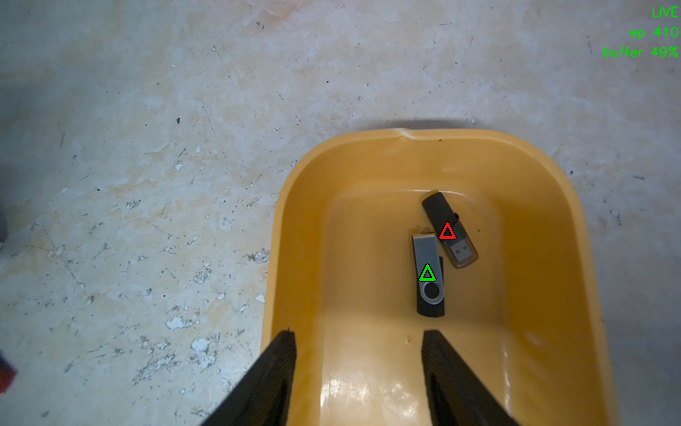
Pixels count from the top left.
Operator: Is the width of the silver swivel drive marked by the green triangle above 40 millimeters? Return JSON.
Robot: {"answer": false}
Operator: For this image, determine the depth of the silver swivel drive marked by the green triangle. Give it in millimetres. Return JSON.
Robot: {"answer_mm": 170}
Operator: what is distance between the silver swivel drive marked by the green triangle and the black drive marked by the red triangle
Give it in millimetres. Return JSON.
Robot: {"answer_mm": 33}
